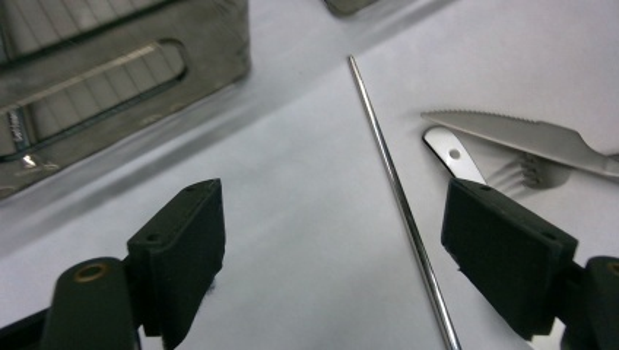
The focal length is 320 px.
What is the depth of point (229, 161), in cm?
16.7
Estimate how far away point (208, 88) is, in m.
0.160
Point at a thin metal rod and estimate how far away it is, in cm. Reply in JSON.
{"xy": [437, 302], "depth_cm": 16.8}
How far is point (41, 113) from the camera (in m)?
0.110
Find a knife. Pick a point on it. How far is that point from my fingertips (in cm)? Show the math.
Where the fingertips would meet: pixel (338, 193), depth: about 11.2 cm
Knife: pixel (542, 139), depth: about 17.9 cm
Forward = object depth - fingertip depth = 17.9 - 11.2 = 6.7 cm
Right of the fingertips: about 12.3 cm
Down from the fingertips: about -2.7 cm
Total distance = sqrt(forward^2 + right^2 + down^2) = sqrt(6.7^2 + 12.3^2 + (-2.7)^2) = 14.3 cm
